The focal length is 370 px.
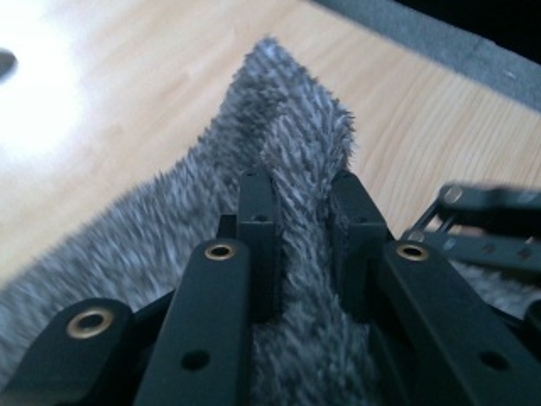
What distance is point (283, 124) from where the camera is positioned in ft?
0.356

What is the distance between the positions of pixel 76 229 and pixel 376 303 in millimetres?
211

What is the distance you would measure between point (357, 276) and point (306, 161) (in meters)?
0.035

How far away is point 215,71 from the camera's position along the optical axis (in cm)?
30.6

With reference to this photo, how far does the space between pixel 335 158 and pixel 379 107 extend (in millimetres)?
212

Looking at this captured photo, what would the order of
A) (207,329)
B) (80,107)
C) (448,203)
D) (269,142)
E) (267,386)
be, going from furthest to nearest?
(80,107) → (448,203) → (269,142) → (267,386) → (207,329)

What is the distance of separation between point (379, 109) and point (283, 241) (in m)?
0.233

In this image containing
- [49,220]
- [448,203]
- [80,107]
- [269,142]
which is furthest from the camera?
[80,107]

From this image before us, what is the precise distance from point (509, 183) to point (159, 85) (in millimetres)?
276

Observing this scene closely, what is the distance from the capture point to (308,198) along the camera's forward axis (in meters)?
0.098

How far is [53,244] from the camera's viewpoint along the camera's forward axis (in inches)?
8.86

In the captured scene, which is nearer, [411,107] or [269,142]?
[269,142]

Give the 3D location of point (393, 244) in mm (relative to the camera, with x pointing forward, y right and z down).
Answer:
(78, 26, 9)

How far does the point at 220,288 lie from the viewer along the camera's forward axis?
0.215 ft

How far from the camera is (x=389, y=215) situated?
245 mm

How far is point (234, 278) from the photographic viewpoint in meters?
0.068

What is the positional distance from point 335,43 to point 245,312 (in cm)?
32.1

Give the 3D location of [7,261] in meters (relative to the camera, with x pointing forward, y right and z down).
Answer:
(0.218, -0.158, 0.035)

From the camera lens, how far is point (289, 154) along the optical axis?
10.3 cm

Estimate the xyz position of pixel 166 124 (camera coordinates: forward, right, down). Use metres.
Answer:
(0.276, -0.078, -0.059)

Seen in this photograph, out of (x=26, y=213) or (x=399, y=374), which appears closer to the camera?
(x=399, y=374)

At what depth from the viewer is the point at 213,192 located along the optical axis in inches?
5.29
